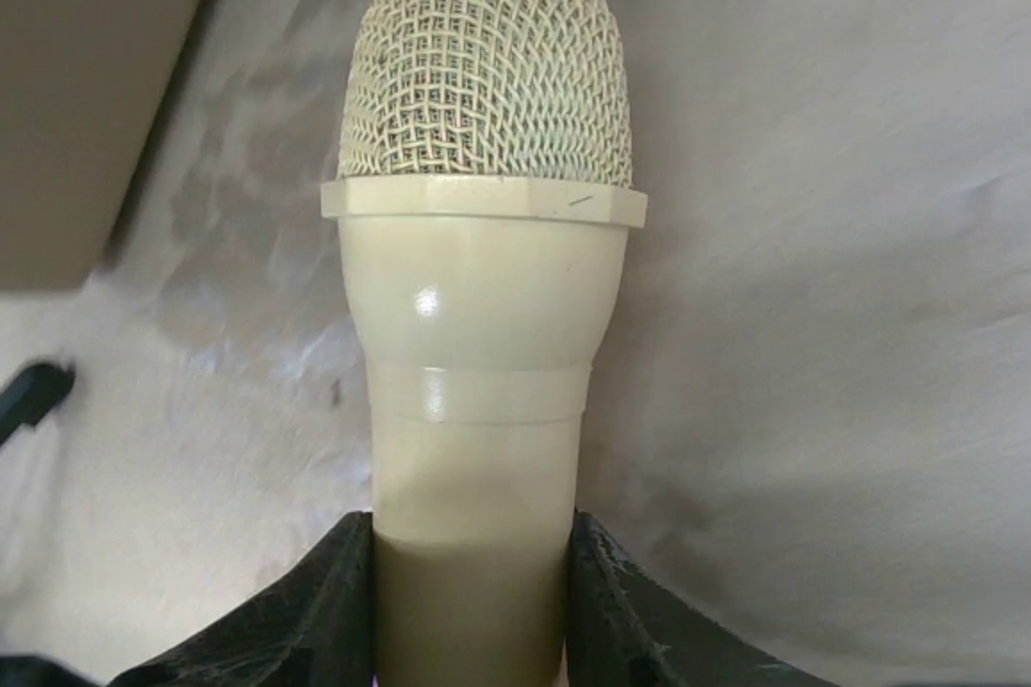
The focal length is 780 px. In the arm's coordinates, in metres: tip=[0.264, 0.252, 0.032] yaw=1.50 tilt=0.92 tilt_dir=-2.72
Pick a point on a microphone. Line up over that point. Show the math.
Microphone: at (482, 339)
Going straight down, the gripper lands at: (522, 559)
Error right in the picture ≈ 0.024 m (measured parallel to the ground, though from here the point appears left of the landing spot)
Error up in the picture ≈ 0.041 m
Picture right, in the arm's axes = (cos(yaw), sin(yaw)) = (cos(1.50), sin(1.50)) = (0.071, 0.997)
Picture up, in the arm's axes = (-sin(yaw), cos(yaw)) = (-0.997, 0.071)
Move = error right * picture right + error up * picture up = 0.024 * (0.071, 0.997) + 0.041 * (-0.997, 0.071) = (-0.039, 0.027) m
Goal = tip + move = (0.264, 0.252) + (-0.039, 0.027) = (0.225, 0.279) m
Distance to move = sqrt((-0.039)^2 + 0.027^2) = 0.047 m
Lined up to begin with (within 0.02 m)? 0.047 >= 0.02, so no
